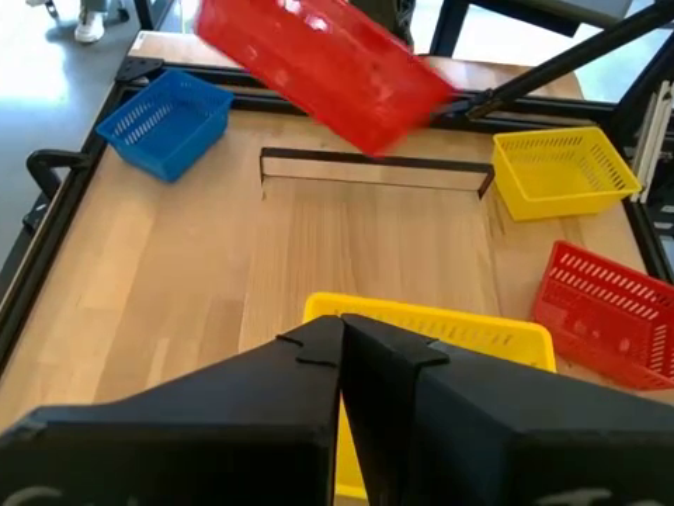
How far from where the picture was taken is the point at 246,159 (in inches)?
25.54

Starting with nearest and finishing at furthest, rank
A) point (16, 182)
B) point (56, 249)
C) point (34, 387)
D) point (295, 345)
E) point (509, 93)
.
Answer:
1. point (295, 345)
2. point (34, 387)
3. point (56, 249)
4. point (509, 93)
5. point (16, 182)

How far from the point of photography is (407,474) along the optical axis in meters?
0.068

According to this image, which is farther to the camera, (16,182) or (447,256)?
(16,182)

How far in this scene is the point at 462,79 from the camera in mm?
794

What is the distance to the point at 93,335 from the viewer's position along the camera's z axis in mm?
470

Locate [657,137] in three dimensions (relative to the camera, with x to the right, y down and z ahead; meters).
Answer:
(0.453, -0.165, 0.682)

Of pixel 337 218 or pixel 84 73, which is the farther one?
pixel 84 73

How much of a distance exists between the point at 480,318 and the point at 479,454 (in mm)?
274

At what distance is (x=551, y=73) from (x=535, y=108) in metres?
0.090

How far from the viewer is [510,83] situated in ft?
2.240

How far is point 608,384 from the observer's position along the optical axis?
49.6cm

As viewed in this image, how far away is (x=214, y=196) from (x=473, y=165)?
0.360 meters

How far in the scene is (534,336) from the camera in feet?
0.969

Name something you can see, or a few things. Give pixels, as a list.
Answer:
- yellow basket [428, 331]

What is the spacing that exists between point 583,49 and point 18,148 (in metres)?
1.929

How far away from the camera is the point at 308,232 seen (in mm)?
582

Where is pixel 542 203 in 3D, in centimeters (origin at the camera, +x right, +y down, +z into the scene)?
(25.7, -6.3, 59.5)
